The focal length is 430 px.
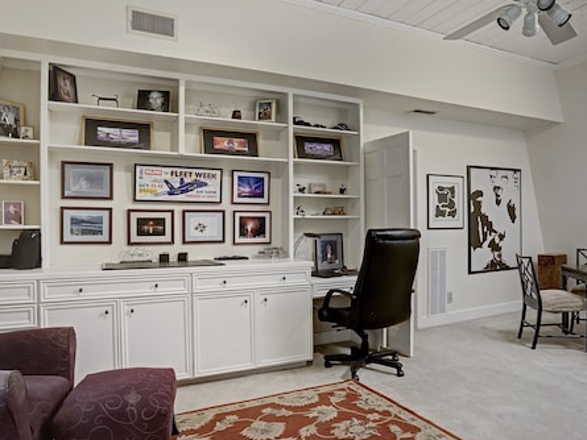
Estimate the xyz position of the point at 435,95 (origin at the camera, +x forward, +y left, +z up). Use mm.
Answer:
(4214, -1427, 1243)

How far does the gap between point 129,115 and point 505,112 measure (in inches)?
154

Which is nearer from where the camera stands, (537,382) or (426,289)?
(537,382)

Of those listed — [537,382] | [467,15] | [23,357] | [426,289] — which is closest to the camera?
[23,357]

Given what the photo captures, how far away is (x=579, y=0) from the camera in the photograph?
3531 millimetres

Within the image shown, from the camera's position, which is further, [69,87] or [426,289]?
[426,289]

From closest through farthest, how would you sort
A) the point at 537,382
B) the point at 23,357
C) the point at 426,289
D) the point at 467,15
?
the point at 23,357
the point at 537,382
the point at 467,15
the point at 426,289

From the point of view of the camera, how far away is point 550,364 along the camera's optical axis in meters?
3.48

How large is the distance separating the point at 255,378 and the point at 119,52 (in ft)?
8.52

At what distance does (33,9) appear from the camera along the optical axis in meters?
2.84

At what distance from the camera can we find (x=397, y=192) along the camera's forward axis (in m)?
3.80

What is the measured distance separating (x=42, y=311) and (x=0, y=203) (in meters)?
0.97

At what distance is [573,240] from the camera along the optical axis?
17.3 ft

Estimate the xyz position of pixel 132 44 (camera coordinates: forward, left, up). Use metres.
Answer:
(3.07, 1.12, 1.24)

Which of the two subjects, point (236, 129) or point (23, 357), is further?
point (236, 129)

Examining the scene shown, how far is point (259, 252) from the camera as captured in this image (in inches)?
156

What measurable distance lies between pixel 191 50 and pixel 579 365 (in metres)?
3.99

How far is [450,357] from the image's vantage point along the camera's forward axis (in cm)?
371

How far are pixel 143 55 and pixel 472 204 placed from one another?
13.1ft

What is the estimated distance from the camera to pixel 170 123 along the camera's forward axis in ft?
12.0

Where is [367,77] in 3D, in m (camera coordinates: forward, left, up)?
(3.86, -0.68, 1.30)

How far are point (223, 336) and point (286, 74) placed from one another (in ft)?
7.07

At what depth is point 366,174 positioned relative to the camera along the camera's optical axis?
4283 mm
